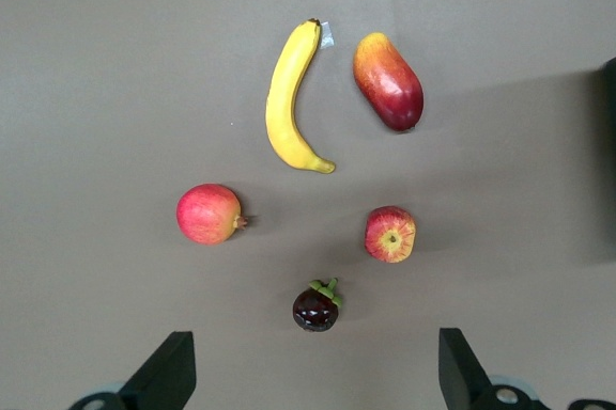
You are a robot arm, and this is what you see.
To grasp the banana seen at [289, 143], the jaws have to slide left.
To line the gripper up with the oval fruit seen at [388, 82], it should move 5.9 cm right and 14.9 cm up.
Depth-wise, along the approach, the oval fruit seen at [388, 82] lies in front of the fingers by 32.5 cm.
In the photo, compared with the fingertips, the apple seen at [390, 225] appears higher.
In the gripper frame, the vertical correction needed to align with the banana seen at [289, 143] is 8.0 cm up.
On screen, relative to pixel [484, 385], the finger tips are higher.
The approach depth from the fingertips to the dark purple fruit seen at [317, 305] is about 36.6 cm.
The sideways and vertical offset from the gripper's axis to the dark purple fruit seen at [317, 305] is 2.7 cm left and 13.1 cm down.
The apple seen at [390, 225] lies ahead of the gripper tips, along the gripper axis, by 33.9 cm.
